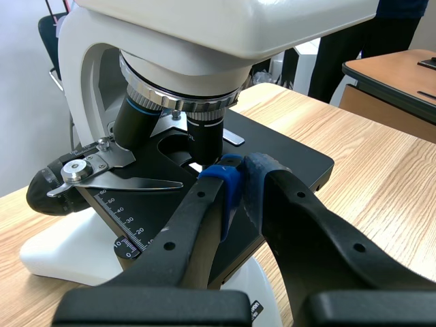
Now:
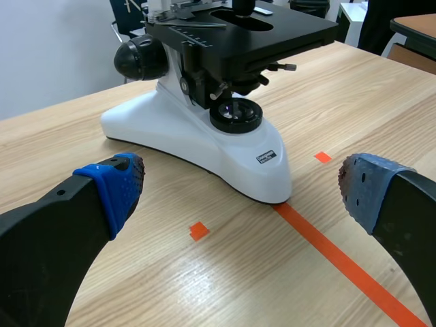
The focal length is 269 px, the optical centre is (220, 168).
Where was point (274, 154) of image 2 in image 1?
[261, 307]
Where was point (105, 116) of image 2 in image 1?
[25, 252]
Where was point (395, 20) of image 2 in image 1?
[346, 64]
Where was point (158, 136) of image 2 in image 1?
[101, 281]
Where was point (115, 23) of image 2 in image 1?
[54, 70]
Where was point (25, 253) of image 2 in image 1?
on the gripper
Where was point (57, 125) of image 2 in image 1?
out of view
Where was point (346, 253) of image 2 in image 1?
out of view
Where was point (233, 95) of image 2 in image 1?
hidden
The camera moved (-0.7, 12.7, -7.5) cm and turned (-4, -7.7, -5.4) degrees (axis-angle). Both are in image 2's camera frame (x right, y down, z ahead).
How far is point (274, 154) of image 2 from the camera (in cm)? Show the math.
In image 1: (261, 307)
Lens distortion: small
Without the rotation = (261, 307) rotated by (4, 7.7, 5.4) degrees = (284, 292)
Disparity in y = 292 - 154 = 138 px
Pixels from centre = 292 - 168 = 124 px
Depth = (focal length * move down - pixels from centre * move ahead) / disparity = (269 * 12.7 - 124 * (-7.5)) / 138 = (3416.3 - (-930)) / 138 = 4346.3 / 138 = 31.5 cm
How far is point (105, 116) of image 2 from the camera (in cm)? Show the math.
In image 1: (25, 252)
Lens distortion: small
Without the rotation = (25, 252) rotated by (4, 7.7, 5.4) degrees = (73, 211)
Disparity in y = 211 - 116 = 95 px
Pixels from centre = 211 - 168 = 43 px
Depth = (focal length * move down - pixels from centre * move ahead) / disparity = (269 * 12.7 - 43 * (-7.5)) / 95 = (3416.3 - (-322.5)) / 95 = 3738.8 / 95 = 39.4 cm
